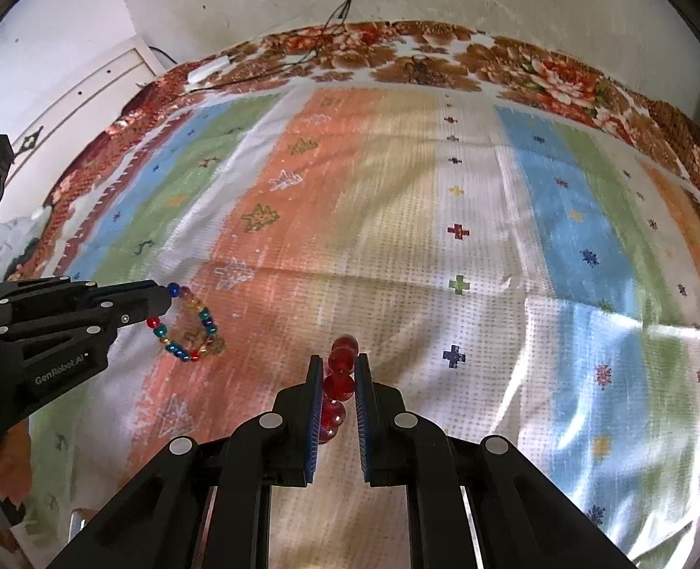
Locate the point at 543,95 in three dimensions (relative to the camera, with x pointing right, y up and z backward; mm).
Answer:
(426, 420, -435)

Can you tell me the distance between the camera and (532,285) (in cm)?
20.5

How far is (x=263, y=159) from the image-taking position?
34.4 centimetres

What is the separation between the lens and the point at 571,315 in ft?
0.61

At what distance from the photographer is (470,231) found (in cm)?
24.4

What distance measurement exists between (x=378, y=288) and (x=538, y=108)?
0.53 meters

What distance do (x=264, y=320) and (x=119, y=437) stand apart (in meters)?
0.17

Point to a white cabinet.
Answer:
[83, 103]

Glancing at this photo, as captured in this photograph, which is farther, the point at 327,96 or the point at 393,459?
the point at 327,96

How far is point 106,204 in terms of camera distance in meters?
0.37

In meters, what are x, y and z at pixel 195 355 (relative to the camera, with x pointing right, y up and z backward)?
(-0.124, -0.056, -0.206)

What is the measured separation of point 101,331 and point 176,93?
0.89 metres

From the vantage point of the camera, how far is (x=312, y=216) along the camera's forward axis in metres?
0.27

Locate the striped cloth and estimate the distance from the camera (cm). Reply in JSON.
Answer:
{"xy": [487, 222], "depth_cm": 24.7}

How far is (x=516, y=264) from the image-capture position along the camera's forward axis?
21.8 cm

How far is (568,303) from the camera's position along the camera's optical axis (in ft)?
0.63

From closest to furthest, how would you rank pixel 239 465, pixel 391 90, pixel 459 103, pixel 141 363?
pixel 239 465, pixel 141 363, pixel 459 103, pixel 391 90

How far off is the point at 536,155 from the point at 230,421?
45.4cm

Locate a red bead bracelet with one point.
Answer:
(340, 387)

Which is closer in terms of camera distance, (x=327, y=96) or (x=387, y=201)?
(x=387, y=201)
